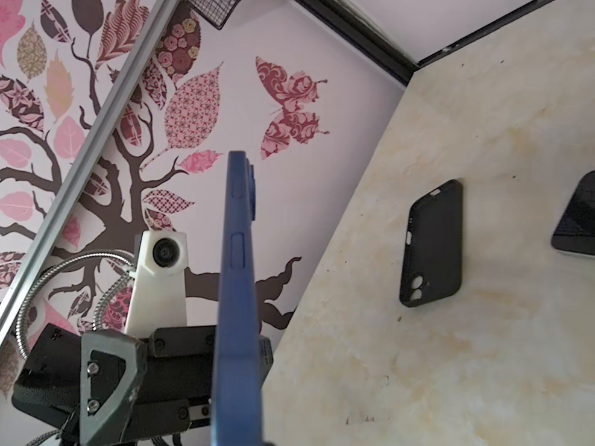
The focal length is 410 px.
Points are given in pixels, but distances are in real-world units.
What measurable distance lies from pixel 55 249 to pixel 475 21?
0.76 m

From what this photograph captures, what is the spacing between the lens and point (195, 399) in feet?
0.95

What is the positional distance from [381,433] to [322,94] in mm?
580

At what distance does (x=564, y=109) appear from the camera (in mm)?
447

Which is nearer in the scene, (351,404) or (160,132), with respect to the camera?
(351,404)

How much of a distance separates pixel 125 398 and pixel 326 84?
2.320 feet

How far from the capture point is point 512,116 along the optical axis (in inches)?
19.94

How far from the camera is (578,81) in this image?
45.1 cm

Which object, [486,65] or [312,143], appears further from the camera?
[312,143]

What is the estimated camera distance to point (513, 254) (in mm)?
407

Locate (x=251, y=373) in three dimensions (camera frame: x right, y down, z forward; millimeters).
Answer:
(-8, 23, 66)

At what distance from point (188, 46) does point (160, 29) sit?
58mm

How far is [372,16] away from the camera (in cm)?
79.3

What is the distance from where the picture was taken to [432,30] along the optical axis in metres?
0.75

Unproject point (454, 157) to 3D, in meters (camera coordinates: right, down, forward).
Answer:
(0.195, -0.078, 0.560)

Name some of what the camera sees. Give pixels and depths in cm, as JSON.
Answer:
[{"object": "blue phone", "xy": [239, 300], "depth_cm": 8.3}]

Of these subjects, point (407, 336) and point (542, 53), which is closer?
point (407, 336)

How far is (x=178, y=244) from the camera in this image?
0.999 feet
